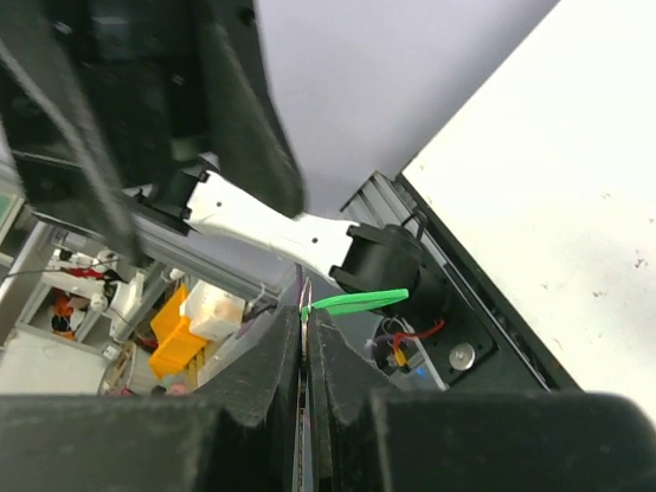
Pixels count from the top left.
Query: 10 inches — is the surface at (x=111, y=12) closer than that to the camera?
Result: yes
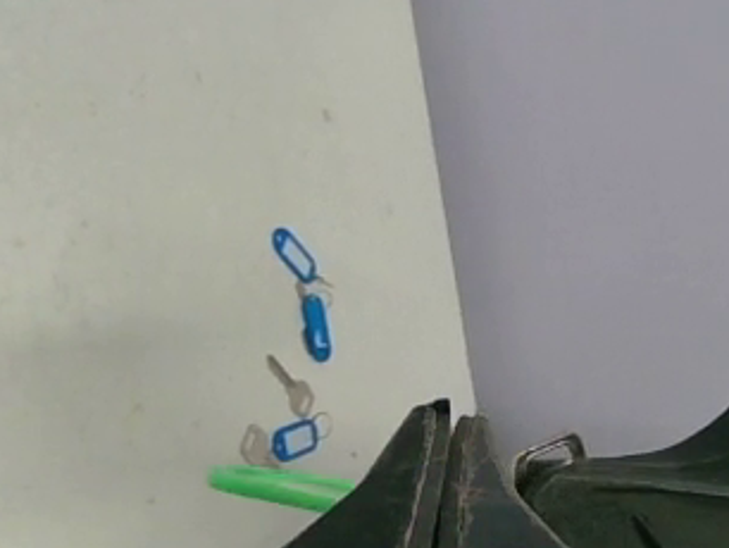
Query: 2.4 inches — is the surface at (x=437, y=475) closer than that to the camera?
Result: no
